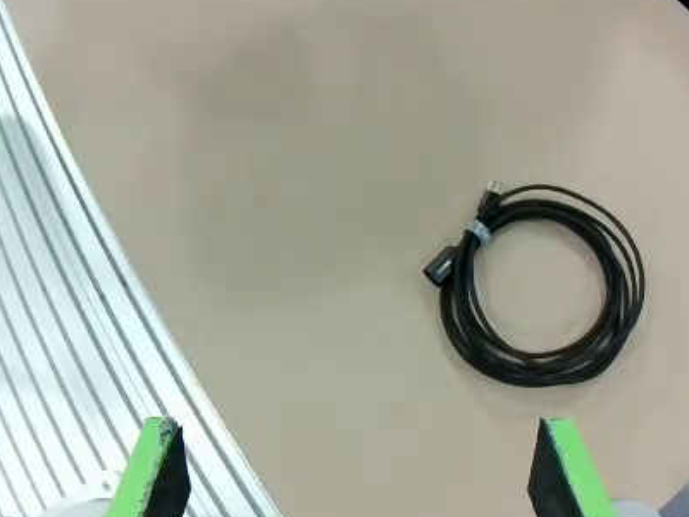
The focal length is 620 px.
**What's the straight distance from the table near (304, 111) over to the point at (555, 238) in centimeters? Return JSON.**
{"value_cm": 24.3}

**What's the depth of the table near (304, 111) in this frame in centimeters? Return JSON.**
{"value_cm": 54.3}

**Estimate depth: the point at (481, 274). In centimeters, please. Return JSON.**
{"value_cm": 48.0}

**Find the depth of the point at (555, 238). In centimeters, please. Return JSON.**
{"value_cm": 48.3}

